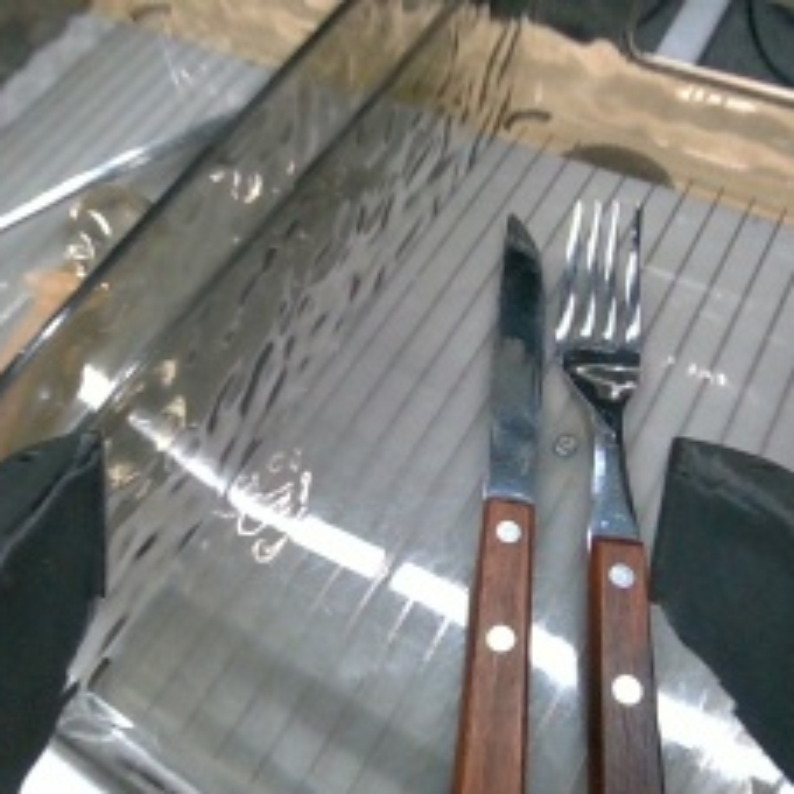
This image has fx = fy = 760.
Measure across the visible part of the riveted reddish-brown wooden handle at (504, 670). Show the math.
Physical size: about 1.4 cm
Edges: (468, 669), (527, 671)
Size in pixels = sqrt((527 - 468)^2 + (671 - 669)^2) = 59 px
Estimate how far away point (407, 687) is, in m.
0.187
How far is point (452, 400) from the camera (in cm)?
22.4
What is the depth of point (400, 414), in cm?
22.3
